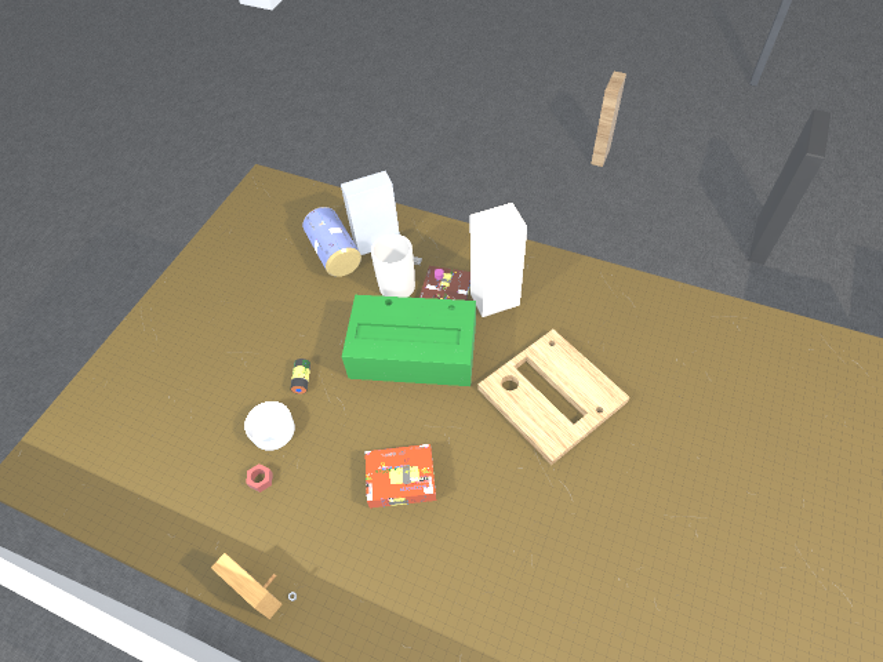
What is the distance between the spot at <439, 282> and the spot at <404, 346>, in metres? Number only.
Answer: 0.184
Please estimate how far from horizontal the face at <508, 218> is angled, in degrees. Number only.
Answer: 0
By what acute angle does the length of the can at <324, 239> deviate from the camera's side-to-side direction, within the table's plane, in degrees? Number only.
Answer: 62
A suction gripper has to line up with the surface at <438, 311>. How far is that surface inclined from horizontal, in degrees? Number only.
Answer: 0
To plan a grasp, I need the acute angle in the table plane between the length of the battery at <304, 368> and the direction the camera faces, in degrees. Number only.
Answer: 4
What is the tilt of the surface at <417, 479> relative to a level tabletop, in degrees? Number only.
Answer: 0
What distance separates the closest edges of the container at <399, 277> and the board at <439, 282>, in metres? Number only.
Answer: 0.015
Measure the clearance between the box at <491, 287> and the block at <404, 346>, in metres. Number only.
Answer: 0.018
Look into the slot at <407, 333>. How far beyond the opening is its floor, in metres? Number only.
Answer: 0.006
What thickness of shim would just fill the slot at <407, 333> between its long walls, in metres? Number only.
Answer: 0.029
